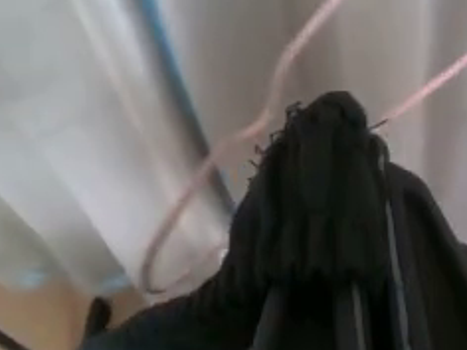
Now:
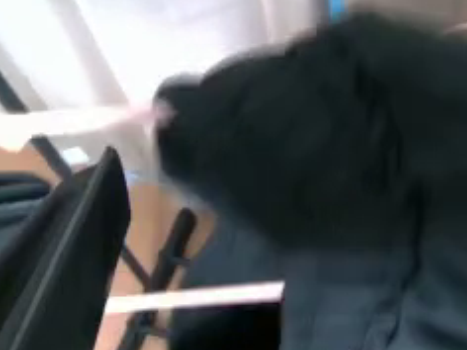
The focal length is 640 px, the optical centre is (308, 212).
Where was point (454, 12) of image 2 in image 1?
[299, 66]
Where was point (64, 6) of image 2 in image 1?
out of view
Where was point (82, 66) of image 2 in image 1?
out of view
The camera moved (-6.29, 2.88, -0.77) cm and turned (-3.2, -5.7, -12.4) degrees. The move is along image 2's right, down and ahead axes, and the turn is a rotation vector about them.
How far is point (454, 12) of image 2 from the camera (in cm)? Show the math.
Match in image 1: (299, 66)
Lens distortion: small
With the camera's turn undone = (299, 66) rotated by (3.2, 5.7, 12.4) degrees = (399, 36)
Shift in x = 399 − 454 = -55 px
Pixels from centre = 399 − 308 = 91 px
Depth = (focal length × move right − pixels from centre × move ahead) / shift = (640 × (-6.29) − 91 × (-0.77)) / (-55) = (-4025.6 − (-70.07)) / (-55) = -3955.53 / (-55) = 71.9 cm
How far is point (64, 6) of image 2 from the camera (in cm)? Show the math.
Match in image 1: out of view, so can't triangulate
Estimated depth ≈ 97.6 cm
